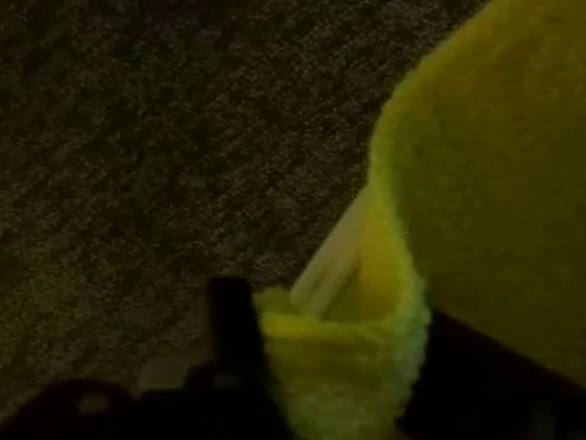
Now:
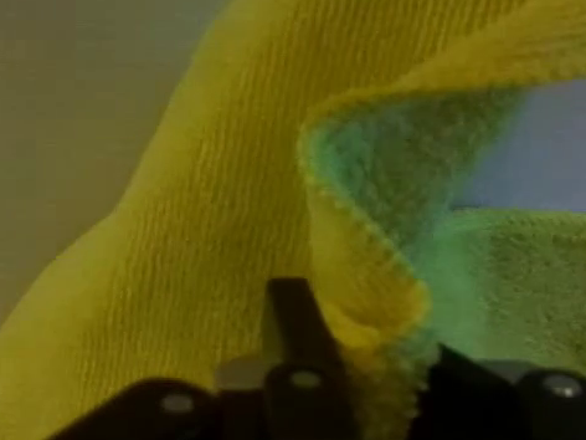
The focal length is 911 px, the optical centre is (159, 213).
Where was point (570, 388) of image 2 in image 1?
on the gripper
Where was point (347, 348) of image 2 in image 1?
on the gripper
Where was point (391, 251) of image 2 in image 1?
moved
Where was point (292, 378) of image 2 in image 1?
on the gripper
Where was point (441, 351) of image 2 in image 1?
on the gripper
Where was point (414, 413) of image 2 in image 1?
on the gripper
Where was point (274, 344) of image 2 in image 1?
on the gripper
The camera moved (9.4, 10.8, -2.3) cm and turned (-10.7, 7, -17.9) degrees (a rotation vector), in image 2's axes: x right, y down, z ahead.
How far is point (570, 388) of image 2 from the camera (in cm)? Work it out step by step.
Match in image 1: it moves with the camera, so can't triangulate
Depth ~ 12.4 cm
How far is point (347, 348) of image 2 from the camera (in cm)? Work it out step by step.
Match in image 1: it moves with the camera, so can't triangulate
Depth ~ 14.7 cm
